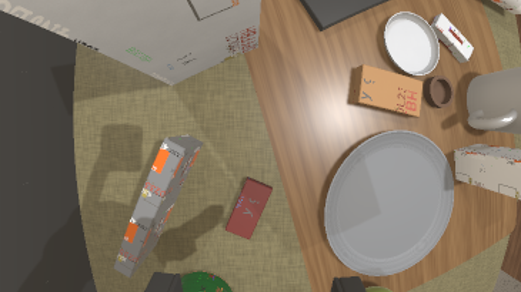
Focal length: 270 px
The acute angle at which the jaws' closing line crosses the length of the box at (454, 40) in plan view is 34°.
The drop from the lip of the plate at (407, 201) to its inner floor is 1 centimetre.
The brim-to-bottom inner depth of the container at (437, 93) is 1 centimetre.
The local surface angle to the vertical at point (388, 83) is 90°.
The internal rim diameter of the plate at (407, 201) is 16 centimetres.
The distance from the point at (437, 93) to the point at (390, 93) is 7 centimetres.
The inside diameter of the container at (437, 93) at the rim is 3 centimetres.
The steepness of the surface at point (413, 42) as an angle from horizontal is 0°.
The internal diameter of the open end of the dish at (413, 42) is 7 centimetres.
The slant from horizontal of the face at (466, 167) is 90°.
